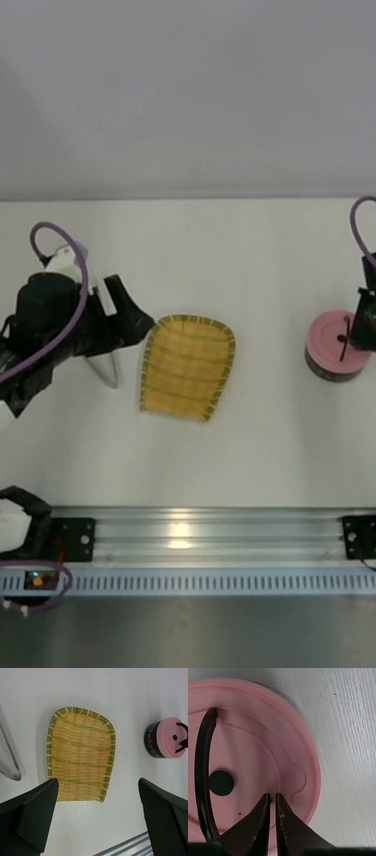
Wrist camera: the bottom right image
Prompt: farther from camera: the black arc handle @ [202, 768] than point [294, 697]? Return a boolean.
Response: False

Prompt: What's the camera's distance to point [340, 817]?
Response: Approximately 9.3 inches.

Prompt: Is the camera closer to point [250, 738] than to point [374, 778]? Return a boolean.
Response: True

